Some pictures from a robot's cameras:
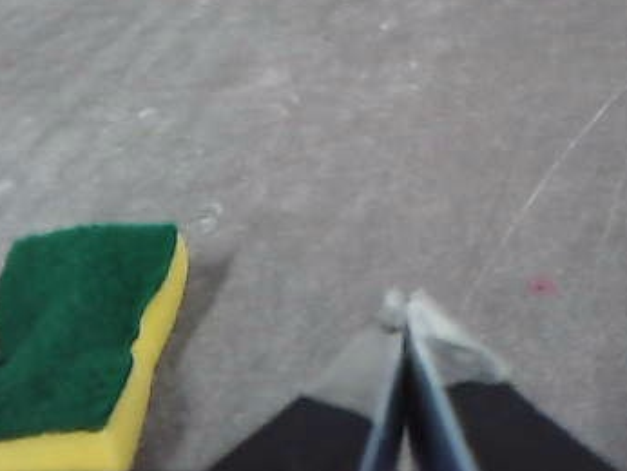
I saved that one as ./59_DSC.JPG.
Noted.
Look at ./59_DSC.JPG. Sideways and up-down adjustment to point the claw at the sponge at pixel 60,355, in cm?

11.4 centimetres to the left, 8.4 centimetres down

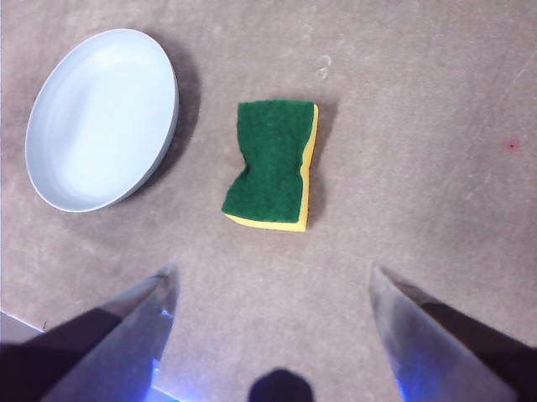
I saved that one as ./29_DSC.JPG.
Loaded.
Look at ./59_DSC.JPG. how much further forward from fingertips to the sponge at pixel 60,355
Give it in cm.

~11.3 centimetres

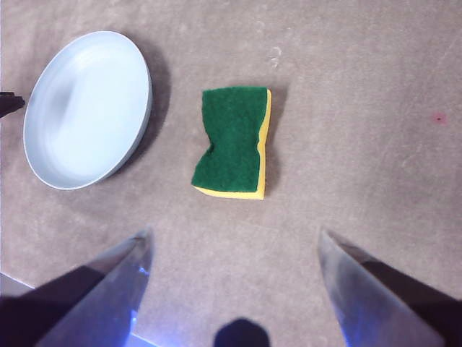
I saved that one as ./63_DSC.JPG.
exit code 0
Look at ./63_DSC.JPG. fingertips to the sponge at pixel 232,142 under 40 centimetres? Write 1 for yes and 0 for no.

1

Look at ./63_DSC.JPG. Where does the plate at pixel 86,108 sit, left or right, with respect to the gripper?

left

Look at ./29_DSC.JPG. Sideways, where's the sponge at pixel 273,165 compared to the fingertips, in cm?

0.1 centimetres to the left

